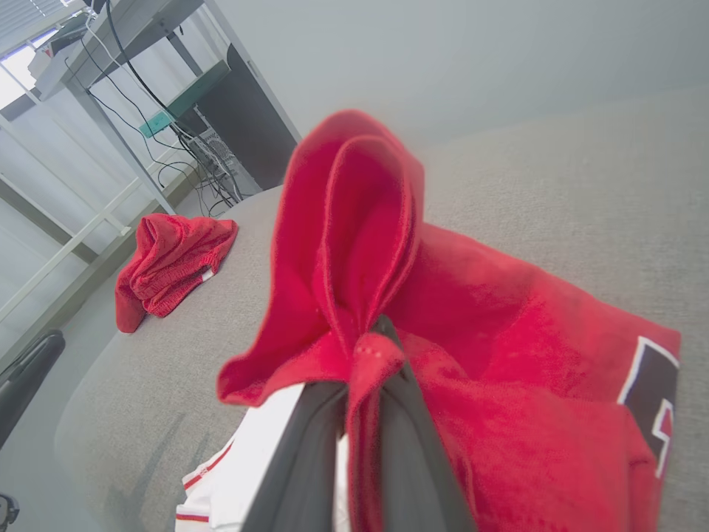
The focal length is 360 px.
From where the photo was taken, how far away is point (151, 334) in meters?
0.45

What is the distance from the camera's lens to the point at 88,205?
2.31 meters

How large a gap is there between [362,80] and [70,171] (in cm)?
229.3

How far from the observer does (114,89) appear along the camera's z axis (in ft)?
6.83

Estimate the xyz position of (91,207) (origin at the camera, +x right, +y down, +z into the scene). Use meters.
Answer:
(-1.663, -0.366, 2.321)

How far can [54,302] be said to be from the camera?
213.2cm

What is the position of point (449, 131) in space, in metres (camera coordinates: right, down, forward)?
(0.185, -0.262, 0.735)

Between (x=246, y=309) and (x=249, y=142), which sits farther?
(x=249, y=142)

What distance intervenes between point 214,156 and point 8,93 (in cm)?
148.0

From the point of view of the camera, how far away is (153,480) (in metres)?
0.28

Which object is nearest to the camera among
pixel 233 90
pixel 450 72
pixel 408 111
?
pixel 450 72

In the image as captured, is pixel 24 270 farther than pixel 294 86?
Yes

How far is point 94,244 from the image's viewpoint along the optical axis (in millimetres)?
2330

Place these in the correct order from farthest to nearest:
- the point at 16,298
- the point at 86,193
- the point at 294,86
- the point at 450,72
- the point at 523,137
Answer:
the point at 86,193 > the point at 16,298 > the point at 294,86 > the point at 450,72 > the point at 523,137

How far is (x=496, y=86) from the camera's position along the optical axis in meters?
0.64

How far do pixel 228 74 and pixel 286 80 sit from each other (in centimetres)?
97.9

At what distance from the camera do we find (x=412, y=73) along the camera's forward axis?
69.0cm

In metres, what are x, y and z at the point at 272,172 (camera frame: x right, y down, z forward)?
(-0.391, -0.444, 1.781)

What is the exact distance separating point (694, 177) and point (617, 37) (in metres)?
0.43

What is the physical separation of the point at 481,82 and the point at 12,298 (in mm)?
2598

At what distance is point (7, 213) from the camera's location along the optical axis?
200.8cm

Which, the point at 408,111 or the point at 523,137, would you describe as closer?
the point at 523,137

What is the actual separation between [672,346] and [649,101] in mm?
238
